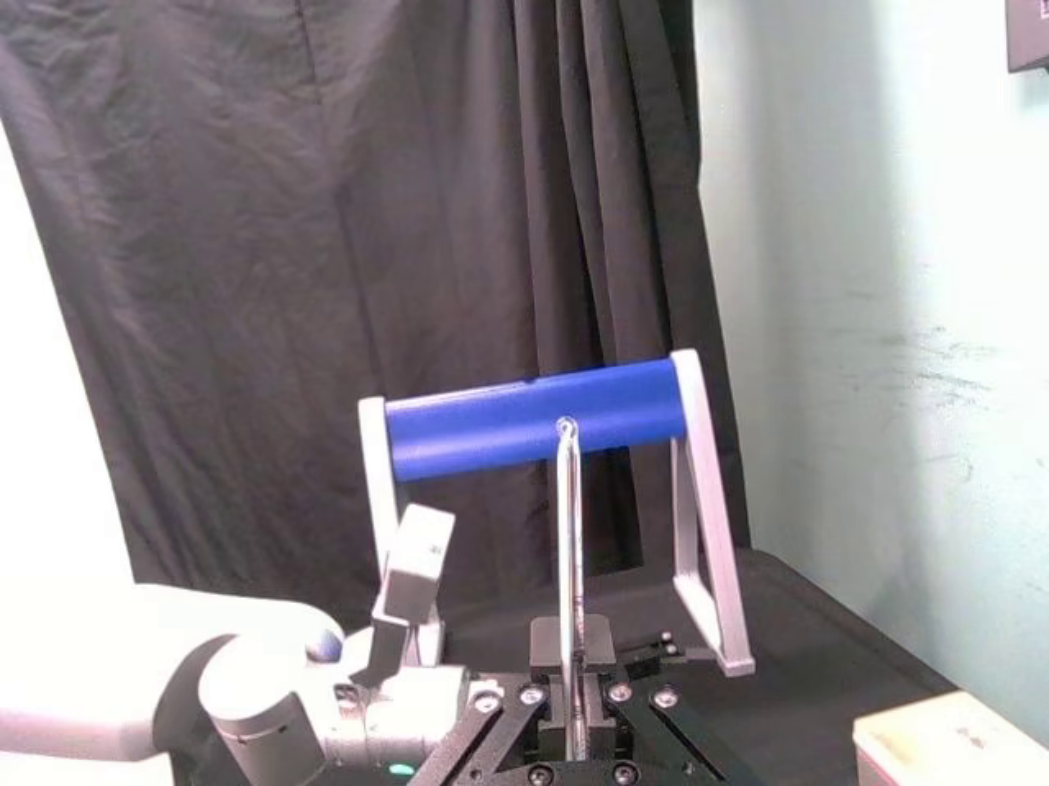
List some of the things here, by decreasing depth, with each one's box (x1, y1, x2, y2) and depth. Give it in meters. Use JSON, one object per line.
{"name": "black curtain", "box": [0, 0, 749, 626], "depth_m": 1.268}
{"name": "cardboard box", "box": [854, 691, 1049, 786], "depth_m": 0.384}

